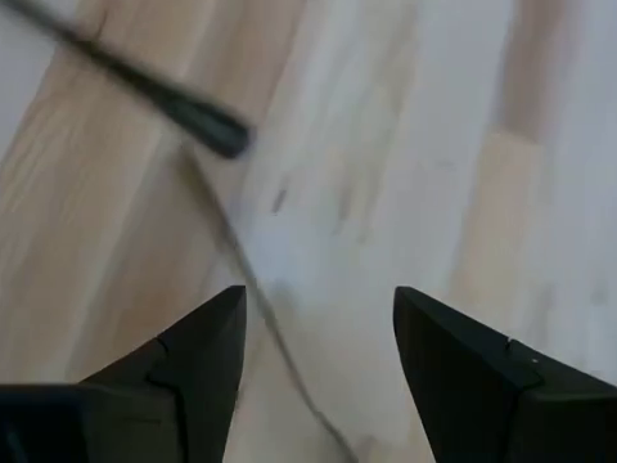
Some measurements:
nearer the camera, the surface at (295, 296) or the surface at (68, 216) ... the surface at (68, 216)
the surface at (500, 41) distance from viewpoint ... 220 millimeters
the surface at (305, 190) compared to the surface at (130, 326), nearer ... the surface at (130, 326)
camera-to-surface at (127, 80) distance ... 154 millimeters
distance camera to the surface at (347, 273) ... 173 millimeters
